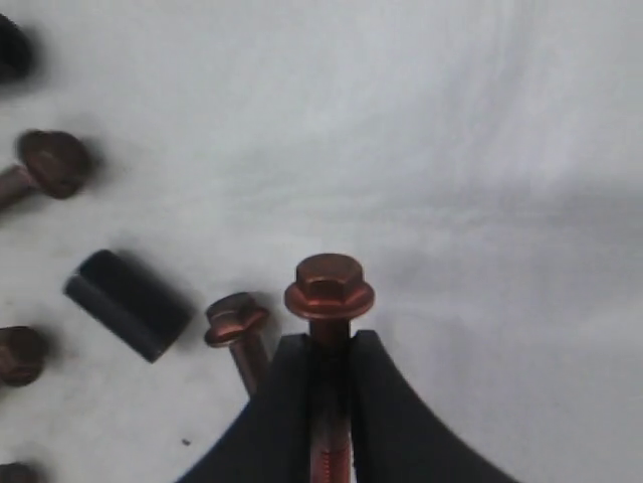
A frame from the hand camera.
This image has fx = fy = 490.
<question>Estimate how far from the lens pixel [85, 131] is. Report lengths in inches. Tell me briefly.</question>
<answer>Roughly 5.7 in.</answer>
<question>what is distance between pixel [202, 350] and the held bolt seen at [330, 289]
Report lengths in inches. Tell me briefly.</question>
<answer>~3.1 in</answer>
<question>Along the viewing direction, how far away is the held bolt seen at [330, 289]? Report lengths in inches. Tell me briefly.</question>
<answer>Around 3.8 in.</answer>
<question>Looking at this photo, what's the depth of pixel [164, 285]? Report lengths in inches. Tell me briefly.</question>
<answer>Estimated at 6.0 in.</answer>
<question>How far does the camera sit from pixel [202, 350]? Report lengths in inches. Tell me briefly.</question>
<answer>About 6.2 in.</answer>
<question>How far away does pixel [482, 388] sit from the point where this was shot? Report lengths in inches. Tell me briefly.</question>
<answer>Roughly 6.1 in from the viewpoint.</answer>
